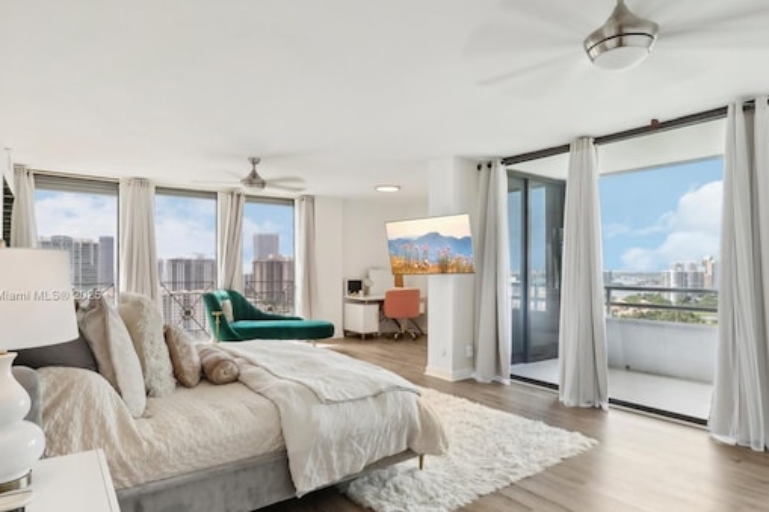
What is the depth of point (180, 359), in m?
2.662
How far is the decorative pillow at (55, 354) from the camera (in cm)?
204.3
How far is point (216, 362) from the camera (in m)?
2.684
